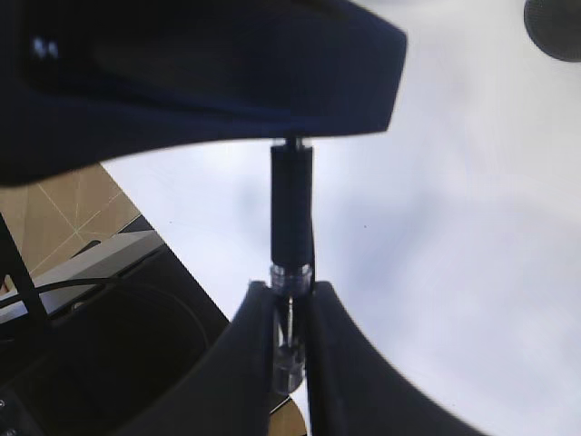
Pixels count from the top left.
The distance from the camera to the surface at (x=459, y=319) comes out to 36.2 cm.
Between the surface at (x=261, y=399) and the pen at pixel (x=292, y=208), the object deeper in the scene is the pen at pixel (x=292, y=208).
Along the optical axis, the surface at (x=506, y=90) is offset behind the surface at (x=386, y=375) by 29.6 cm.
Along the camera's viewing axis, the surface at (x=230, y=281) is 38.3 cm out.
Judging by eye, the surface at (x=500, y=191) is 36.6 cm from the camera.
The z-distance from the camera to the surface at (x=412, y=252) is 36.9 cm.
